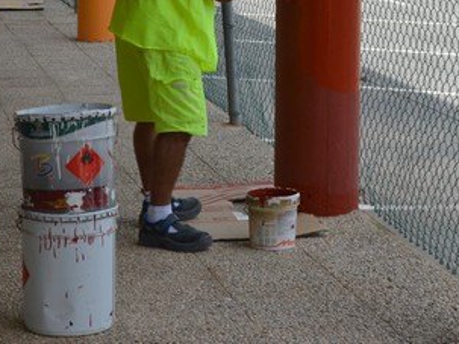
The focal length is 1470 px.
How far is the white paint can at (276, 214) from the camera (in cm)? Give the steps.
Endpoints: (272, 186), (272, 250)
Physical size ≈ 29.4 cm
Size in pixels = 250 − 186 = 64 px
Distance from the camera = focal length × physical size ÷ size in pixels = 1470 × 29.4 ÷ 64 = 675.3 cm
